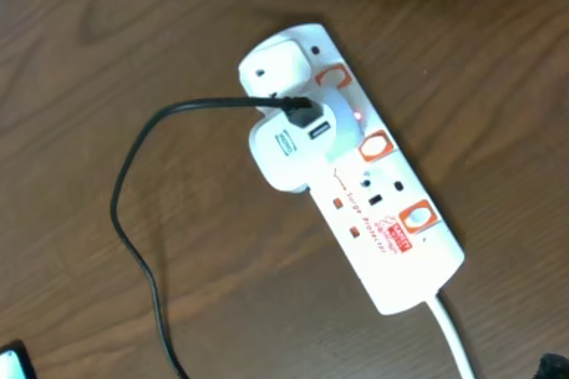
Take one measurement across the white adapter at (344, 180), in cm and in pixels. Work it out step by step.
True span ≈ 20.4 cm
Endpoints: (258, 46), (421, 301)
Span in the image = √((421 - 258)² + (301 - 46)²) = 303 px
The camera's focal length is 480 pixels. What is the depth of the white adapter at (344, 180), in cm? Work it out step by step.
Depth = focal length × true span / span in the image = 480 × 20.4 / 303 = 32.3 cm
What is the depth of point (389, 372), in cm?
33.5
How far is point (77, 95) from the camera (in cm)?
41.7
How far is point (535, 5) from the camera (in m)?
0.305
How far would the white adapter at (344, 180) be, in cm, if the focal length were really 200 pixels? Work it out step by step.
Depth = focal length × true span / span in the image = 200 × 20.4 / 303 = 13.5 cm
